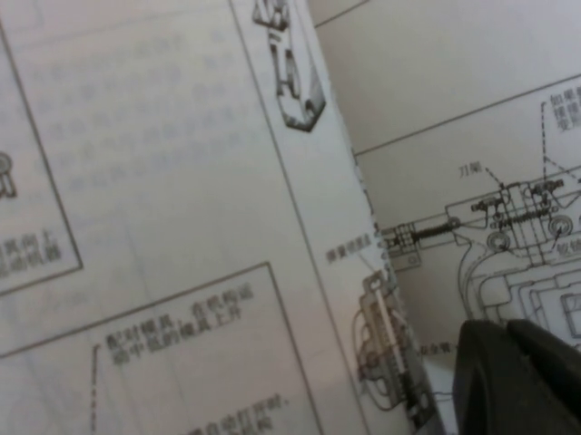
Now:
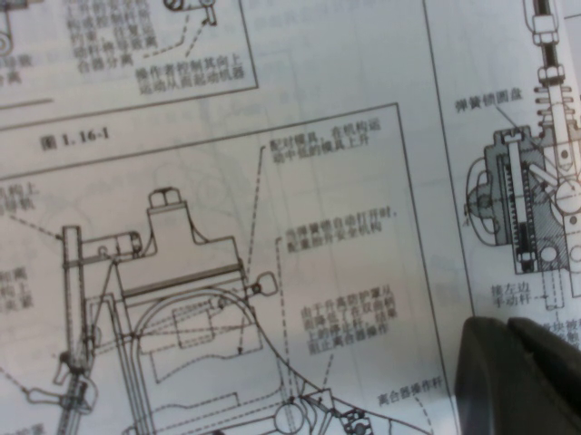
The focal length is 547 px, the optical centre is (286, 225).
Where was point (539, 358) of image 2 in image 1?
on the gripper
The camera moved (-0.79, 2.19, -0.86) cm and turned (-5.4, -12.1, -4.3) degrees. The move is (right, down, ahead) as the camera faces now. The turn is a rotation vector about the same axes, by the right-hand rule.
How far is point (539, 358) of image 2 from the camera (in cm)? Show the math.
In image 1: it moves with the camera, so can't triangulate
Estimated depth ≈ 9.4 cm
